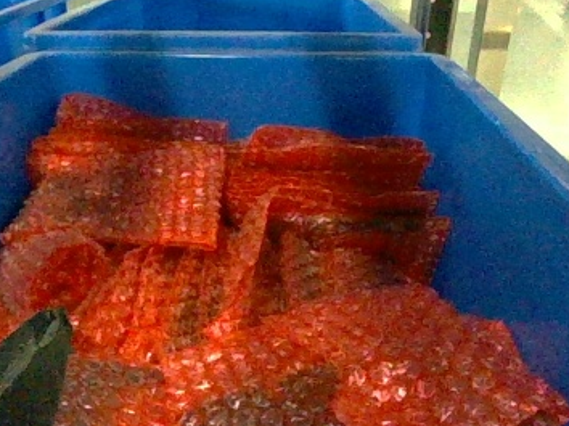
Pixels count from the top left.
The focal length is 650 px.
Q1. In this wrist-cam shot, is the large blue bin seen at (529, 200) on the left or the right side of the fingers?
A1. The large blue bin seen at (529, 200) is positioned to the gripper's right.

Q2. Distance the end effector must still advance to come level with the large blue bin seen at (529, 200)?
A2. Measured along the approach axis, the fingertips are short of the large blue bin seen at (529, 200) by 7.2 in.

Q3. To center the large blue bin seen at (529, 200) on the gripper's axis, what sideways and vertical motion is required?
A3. The sideways and vertical offset from the gripper's axis to the large blue bin seen at (529, 200) is 4.4 in right and 3.6 in down.

